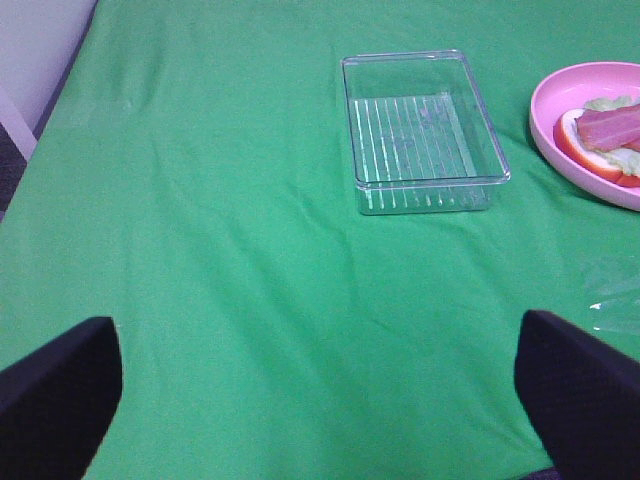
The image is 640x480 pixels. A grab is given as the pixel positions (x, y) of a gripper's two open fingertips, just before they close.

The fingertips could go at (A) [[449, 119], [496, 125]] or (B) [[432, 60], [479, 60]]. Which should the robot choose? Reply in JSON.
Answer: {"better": "A", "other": "misses"}

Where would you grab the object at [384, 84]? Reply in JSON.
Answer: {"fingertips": [[338, 144], [363, 143]]}

